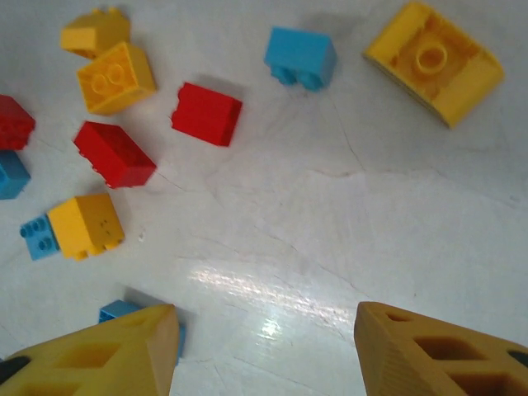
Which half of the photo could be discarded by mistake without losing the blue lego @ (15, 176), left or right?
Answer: right
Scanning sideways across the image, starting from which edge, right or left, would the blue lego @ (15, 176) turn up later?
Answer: right
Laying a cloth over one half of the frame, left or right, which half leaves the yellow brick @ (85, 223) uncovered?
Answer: right
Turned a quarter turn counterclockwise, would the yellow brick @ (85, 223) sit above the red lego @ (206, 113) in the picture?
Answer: no
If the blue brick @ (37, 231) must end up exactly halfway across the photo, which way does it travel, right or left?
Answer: right
